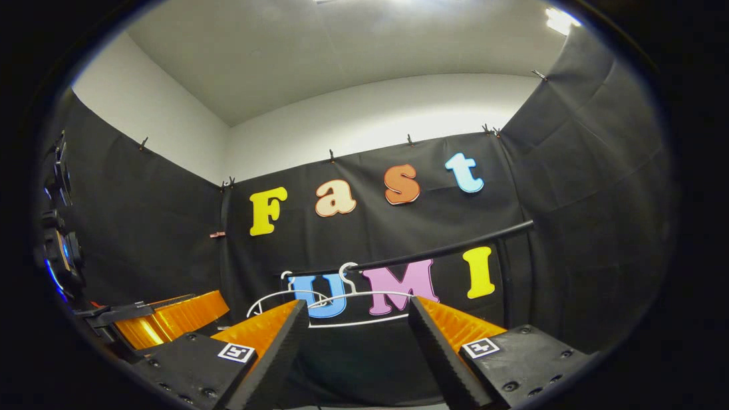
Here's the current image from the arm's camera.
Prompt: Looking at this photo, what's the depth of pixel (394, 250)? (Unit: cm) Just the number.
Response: 102.6

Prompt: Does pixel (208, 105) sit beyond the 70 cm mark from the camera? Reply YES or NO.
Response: YES.

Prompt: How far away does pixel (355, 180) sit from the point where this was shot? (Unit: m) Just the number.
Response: 1.199

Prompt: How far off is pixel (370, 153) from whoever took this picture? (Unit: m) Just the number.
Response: 1.256

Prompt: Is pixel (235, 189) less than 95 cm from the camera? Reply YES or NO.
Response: NO.

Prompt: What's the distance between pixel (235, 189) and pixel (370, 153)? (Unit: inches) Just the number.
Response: 36.3

